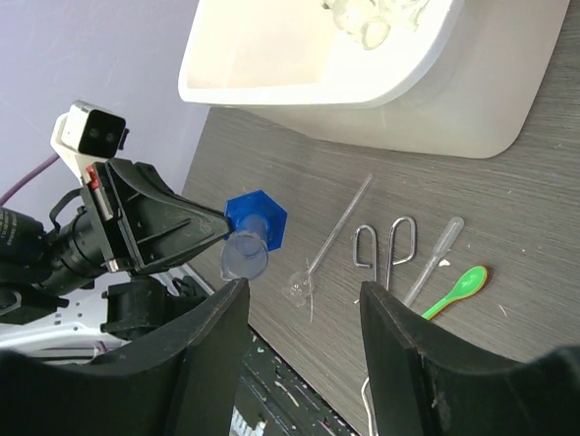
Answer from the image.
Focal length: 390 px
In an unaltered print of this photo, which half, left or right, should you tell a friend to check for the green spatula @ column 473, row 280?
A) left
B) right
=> B)
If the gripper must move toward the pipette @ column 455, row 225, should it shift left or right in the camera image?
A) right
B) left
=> A)
